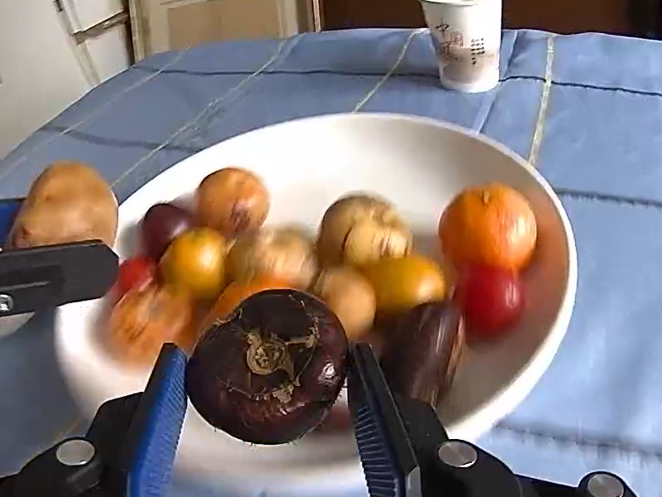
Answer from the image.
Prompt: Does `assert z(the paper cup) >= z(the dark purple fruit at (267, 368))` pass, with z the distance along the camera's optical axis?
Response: yes

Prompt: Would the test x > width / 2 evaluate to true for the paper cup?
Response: yes

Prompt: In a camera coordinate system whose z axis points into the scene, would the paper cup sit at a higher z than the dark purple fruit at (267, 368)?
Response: yes

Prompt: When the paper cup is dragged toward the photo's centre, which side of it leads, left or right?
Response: left

